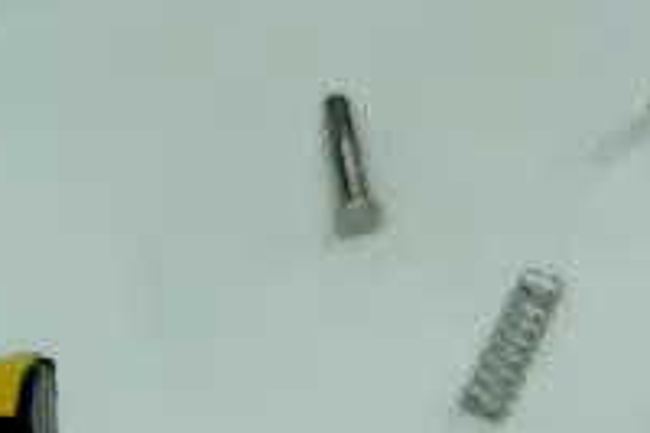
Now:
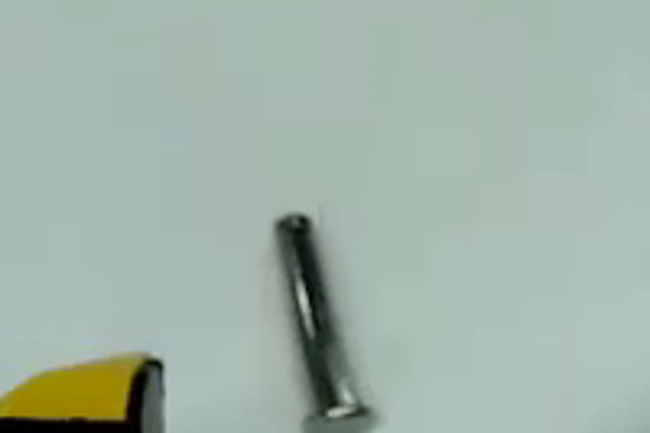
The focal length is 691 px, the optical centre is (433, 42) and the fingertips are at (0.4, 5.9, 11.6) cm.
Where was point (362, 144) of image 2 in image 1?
[391, 67]
